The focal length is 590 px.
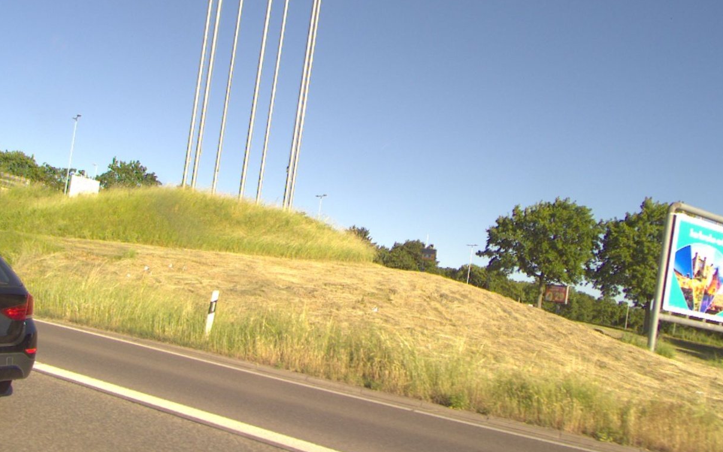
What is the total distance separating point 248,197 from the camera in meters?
36.3

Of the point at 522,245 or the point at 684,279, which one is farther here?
the point at 522,245

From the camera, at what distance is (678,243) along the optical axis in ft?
108

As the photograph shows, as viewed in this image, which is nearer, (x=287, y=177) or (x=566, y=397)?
(x=566, y=397)

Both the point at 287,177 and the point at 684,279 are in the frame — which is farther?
the point at 287,177

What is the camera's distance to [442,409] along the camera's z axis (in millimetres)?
8982

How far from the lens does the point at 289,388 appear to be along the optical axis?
8.75 meters

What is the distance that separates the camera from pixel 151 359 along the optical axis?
9.35 metres

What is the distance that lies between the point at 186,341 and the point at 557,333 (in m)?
17.4

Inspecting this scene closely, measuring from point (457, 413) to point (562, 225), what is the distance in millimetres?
61128

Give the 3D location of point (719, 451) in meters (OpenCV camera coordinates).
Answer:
(4.77, 2.92, 8.15)

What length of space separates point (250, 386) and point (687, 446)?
6.03 metres

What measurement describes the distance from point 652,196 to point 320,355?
6847cm

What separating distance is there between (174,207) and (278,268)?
1218cm

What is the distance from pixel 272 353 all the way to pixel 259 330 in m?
0.67

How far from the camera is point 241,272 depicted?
22203mm

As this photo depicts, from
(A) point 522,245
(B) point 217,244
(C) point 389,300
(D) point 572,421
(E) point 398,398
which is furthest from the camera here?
(A) point 522,245

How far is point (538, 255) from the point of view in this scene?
6944cm

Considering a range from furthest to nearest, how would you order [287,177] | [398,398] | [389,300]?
[287,177] > [389,300] > [398,398]

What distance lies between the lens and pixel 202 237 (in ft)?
96.5

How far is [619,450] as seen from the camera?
8139 mm

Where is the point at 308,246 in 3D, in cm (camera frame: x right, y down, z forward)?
(-300, 107, 3304)

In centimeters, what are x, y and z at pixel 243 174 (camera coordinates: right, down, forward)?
(-776, -325, 3856)
